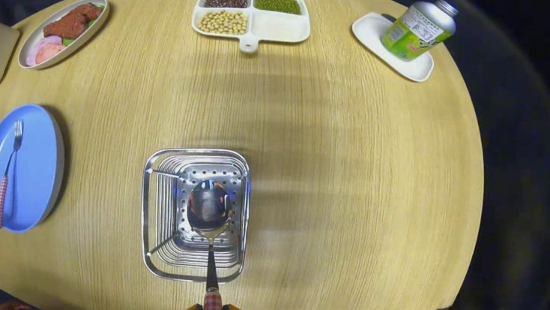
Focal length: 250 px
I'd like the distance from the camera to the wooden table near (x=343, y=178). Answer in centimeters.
about 27.5cm
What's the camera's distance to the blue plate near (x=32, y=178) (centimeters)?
about 21.8cm
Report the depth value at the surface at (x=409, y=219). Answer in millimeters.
about 277mm
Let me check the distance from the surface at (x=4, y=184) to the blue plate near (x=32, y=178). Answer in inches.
about 2.4in
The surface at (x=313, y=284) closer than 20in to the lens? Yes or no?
yes
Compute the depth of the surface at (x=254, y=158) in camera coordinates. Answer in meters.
about 0.266m
